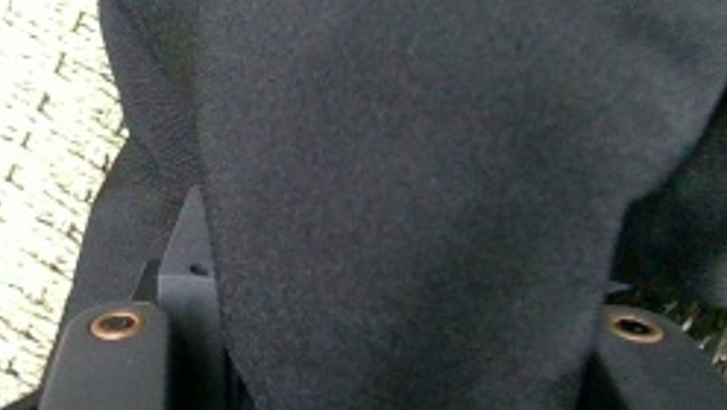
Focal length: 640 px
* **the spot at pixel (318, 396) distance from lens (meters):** 0.071
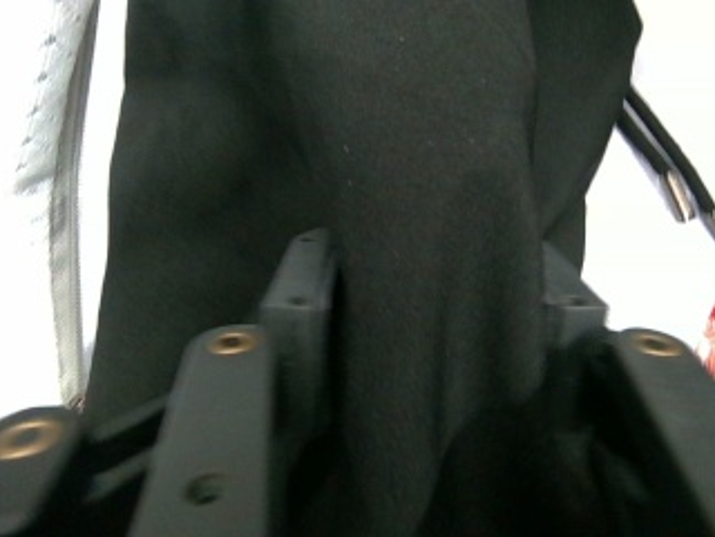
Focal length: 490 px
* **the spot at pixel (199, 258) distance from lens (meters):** 0.127
